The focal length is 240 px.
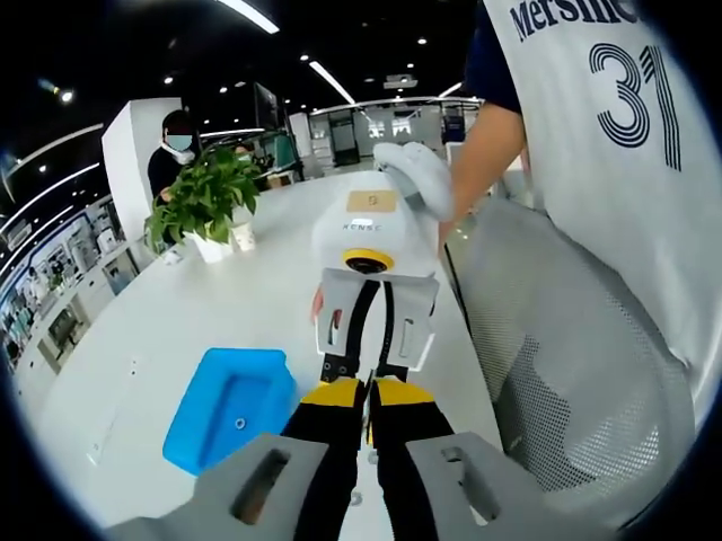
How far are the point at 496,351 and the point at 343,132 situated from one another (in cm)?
623.6

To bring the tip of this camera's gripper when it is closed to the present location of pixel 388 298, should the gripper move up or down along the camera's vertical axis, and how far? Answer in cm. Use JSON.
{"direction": "up", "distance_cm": 4.1}

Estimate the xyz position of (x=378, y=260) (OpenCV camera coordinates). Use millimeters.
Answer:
(7, -6, 119)

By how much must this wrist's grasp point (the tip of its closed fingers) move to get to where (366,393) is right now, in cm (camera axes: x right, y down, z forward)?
(-0.3, 0.4, -0.4)

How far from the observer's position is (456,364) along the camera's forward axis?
0.833 ft

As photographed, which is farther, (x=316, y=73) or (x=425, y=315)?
(x=316, y=73)

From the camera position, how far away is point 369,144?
5.408 m

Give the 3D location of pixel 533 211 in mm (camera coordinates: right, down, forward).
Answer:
(216, -79, 245)

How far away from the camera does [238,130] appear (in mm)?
4113

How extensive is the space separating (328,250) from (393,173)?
5.6 centimetres

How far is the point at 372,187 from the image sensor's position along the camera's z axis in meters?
0.117

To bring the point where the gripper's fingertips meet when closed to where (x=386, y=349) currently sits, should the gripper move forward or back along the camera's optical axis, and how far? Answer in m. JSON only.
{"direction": "forward", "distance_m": 0.040}

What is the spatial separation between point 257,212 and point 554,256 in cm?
117.3

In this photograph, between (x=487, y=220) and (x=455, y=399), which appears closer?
(x=455, y=399)

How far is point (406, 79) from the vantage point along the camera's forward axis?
4.009 metres

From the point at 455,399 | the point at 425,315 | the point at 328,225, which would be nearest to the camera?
the point at 328,225

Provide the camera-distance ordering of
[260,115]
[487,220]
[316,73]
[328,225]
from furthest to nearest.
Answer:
[316,73], [260,115], [487,220], [328,225]

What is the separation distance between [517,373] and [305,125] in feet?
21.427

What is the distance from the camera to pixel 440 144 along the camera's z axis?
5.282 metres

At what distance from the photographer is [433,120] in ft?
16.283

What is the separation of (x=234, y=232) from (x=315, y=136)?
5857mm

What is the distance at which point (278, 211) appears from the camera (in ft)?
3.309

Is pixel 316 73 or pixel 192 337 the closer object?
pixel 192 337

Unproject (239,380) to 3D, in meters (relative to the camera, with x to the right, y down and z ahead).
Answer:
(-0.169, 0.145, 0.265)

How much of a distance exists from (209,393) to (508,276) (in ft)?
1.362

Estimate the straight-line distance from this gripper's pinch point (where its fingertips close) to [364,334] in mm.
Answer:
209

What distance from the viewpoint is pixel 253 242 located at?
0.670 meters
